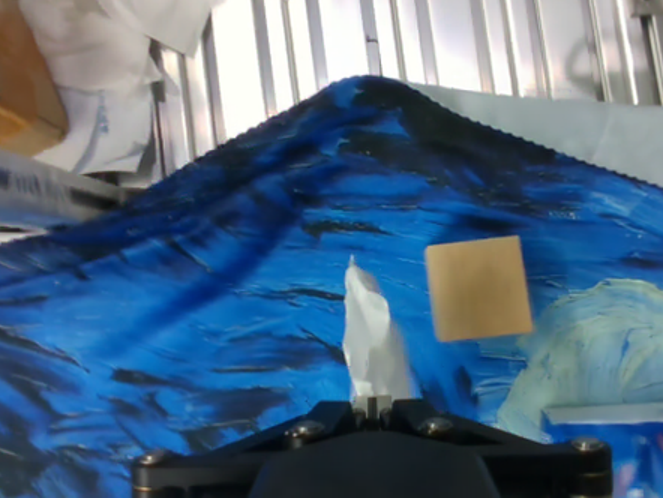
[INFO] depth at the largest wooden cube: 41.3 centimeters
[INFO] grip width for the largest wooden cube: 5.9 centimeters
